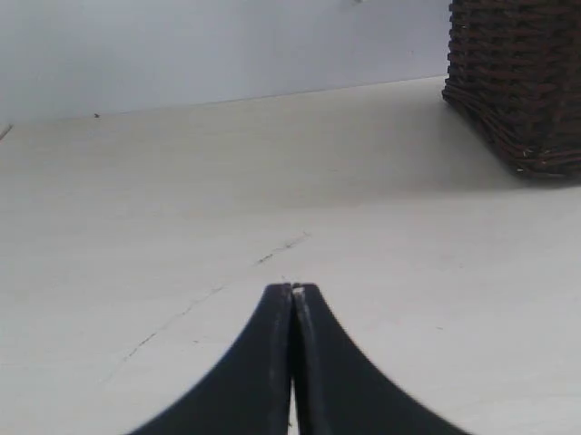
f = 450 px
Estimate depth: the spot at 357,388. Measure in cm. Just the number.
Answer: 7.0
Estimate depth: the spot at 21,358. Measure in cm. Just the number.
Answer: 31.8
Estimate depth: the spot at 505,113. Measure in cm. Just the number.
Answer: 43.5
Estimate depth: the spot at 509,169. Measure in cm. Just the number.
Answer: 45.5
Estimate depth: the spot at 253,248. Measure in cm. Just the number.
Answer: 39.1
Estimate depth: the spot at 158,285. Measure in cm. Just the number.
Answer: 36.5
